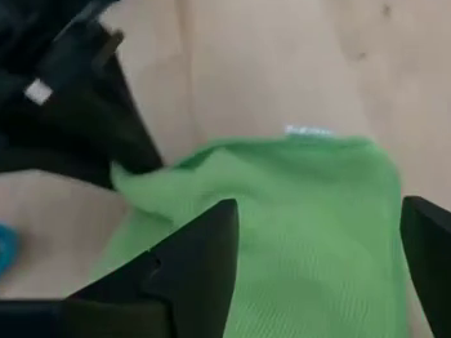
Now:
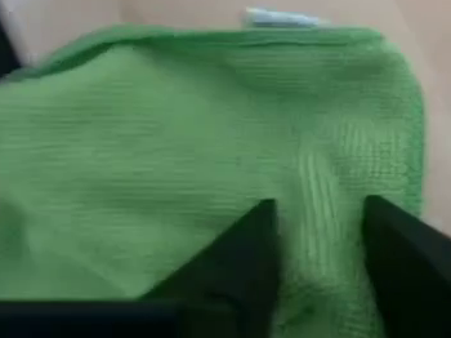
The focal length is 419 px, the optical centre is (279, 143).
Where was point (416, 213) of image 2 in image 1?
moved
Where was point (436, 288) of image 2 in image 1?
on the gripper
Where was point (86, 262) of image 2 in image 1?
out of view
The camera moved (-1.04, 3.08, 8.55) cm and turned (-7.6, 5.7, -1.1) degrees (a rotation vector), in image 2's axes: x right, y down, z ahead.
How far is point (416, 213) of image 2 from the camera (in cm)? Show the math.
In image 1: it moved, so can't triangulate
Depth ≈ 9.2 cm
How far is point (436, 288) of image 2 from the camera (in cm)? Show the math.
In image 1: it moves with the camera, so can't triangulate
Depth ≈ 6.7 cm
